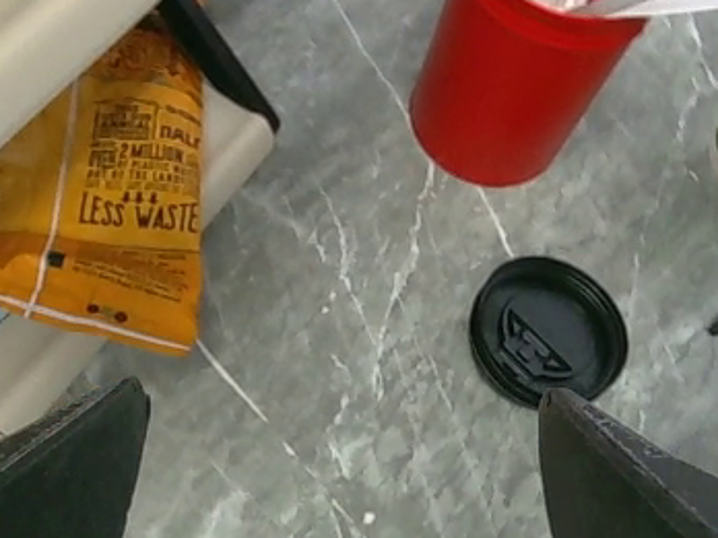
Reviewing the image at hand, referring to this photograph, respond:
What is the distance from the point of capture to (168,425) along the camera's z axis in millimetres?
431

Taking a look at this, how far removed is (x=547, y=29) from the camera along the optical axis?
1.328 ft

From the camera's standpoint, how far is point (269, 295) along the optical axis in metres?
0.473

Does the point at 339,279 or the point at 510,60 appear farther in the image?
the point at 339,279

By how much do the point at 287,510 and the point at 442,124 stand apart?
0.249 m

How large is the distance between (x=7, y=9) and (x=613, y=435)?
0.737 feet

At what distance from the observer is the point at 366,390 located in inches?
17.99

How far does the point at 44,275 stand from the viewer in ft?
1.241

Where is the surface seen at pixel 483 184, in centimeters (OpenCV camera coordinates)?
(8.1, -5.4, 52.8)

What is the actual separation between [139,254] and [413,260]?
0.549 feet

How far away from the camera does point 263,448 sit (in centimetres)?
43.4

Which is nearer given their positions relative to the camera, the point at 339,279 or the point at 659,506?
the point at 659,506

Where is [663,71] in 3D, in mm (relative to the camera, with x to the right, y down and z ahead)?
(224, -145, 597)

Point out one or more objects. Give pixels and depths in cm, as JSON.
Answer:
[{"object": "lid", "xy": [549, 330], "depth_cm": 47.0}]

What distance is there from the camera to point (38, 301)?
14.92 inches

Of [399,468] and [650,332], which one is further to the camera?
[650,332]

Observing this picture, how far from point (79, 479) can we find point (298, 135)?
1.387ft

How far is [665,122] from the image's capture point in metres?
0.576
